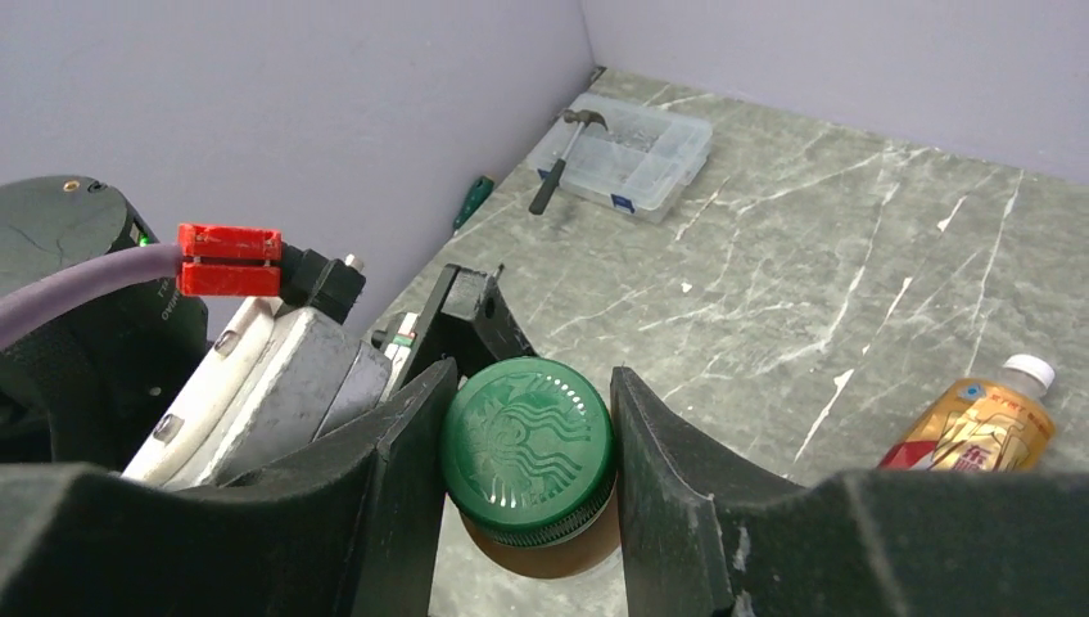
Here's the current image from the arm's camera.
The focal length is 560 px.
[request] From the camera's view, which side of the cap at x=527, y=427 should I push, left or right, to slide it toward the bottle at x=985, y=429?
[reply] Left
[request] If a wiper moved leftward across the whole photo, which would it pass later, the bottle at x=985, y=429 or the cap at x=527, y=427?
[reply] The cap
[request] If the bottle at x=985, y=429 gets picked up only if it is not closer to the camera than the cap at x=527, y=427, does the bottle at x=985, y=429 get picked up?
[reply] Yes
